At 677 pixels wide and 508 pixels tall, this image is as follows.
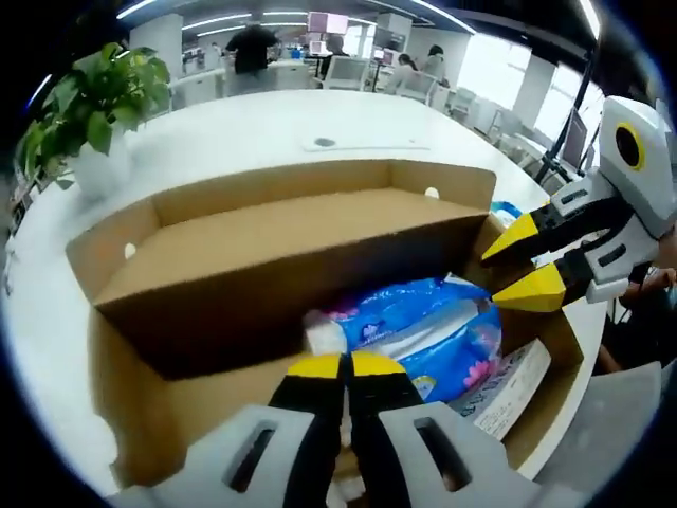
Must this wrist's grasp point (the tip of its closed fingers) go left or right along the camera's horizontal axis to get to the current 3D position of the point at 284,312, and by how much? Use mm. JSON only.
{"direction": "left", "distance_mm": 36}

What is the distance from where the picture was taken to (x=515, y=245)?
11.7cm

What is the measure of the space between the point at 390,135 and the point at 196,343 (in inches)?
20.38

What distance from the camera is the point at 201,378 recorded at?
12.3 cm

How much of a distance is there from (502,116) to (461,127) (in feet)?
12.911

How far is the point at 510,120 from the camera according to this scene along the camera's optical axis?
9.274ft

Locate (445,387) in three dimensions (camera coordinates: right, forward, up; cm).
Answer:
(6.4, 11.4, -8.7)

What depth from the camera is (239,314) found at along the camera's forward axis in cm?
11.6

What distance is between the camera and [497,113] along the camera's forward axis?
3149mm

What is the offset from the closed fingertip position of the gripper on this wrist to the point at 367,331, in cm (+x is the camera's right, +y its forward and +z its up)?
(1.5, 0.5, 0.2)

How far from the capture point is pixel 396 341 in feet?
0.412

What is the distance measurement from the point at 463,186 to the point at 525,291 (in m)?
0.122

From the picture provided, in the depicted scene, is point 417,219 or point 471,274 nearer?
point 417,219

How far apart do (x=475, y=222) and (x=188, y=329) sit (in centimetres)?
21.8

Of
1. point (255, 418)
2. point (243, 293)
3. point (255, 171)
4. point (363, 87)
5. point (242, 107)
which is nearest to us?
point (255, 418)

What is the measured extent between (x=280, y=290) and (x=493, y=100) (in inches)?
214.96

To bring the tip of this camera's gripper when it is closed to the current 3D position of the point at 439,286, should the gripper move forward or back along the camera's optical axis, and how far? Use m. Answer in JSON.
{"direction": "forward", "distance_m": 0.031}

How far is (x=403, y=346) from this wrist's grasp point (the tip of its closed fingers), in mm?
38

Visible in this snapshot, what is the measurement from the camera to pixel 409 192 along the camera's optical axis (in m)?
0.254

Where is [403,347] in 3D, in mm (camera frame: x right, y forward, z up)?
(34, 123, -58)

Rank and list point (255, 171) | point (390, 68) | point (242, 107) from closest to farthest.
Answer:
point (255, 171)
point (242, 107)
point (390, 68)

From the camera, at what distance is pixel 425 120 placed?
0.647 meters

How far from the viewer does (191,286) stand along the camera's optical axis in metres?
0.089

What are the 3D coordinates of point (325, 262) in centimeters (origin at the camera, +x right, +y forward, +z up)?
(-1.1, 11.7, -0.6)

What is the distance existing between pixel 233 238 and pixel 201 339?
7.0 cm

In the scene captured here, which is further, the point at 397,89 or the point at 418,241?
the point at 397,89

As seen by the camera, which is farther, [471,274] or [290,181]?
[290,181]
